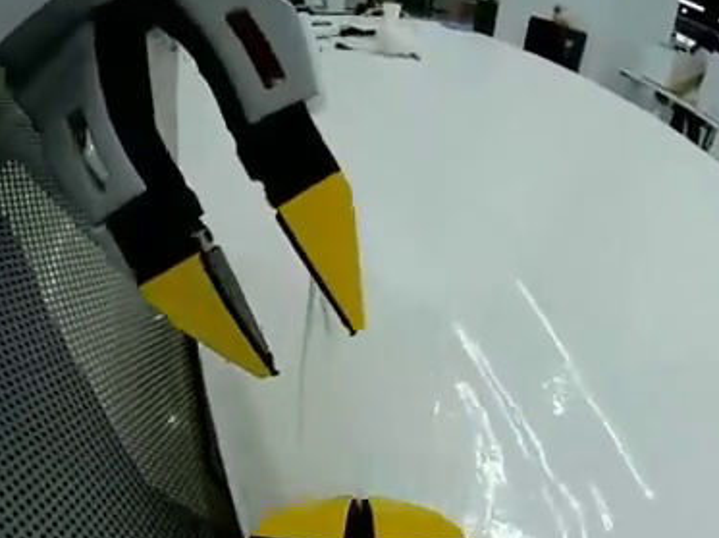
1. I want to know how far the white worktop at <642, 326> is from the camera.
Approx. 25.5 centimeters
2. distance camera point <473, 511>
Approx. 15.6 centimeters
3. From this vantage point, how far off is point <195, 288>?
Approx. 10.7 centimeters
